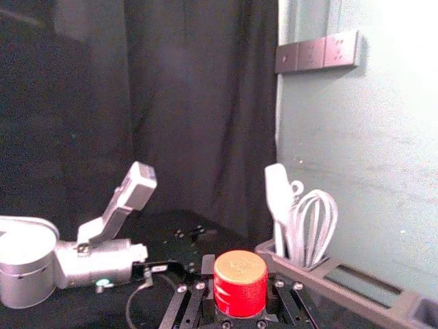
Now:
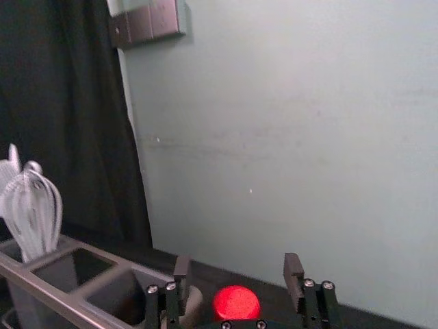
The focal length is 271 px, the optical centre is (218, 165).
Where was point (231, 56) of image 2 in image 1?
[408, 93]
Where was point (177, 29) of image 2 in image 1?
[352, 62]
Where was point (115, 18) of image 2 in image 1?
[284, 47]
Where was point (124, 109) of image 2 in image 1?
[273, 128]
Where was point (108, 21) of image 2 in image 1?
[276, 50]
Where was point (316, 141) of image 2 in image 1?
out of view
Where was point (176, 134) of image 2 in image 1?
[323, 160]
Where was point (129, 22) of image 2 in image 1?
[298, 52]
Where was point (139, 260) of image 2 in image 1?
hidden
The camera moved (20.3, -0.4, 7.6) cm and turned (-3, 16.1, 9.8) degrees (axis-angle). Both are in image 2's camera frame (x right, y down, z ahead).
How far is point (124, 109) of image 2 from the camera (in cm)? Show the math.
In image 1: (273, 128)
Lens distortion: small
Without the rotation = (273, 128) rotated by (3, -16.1, -9.8) degrees = (188, 112)
Disparity in x = 188 - 124 = 64 px
Pixels from centre = 188 - 218 = -30 px
Depth = (focal length * move right - pixels from centre * move ahead) / disparity = (271 * 20.3 - (-30) * 7.6) / 64 = (5501.3 - (-228)) / 64 = 5729.3 / 64 = 89.5 cm
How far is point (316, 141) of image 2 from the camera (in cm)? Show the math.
In image 1: out of view, so can't triangulate
Depth ~ 63.9 cm
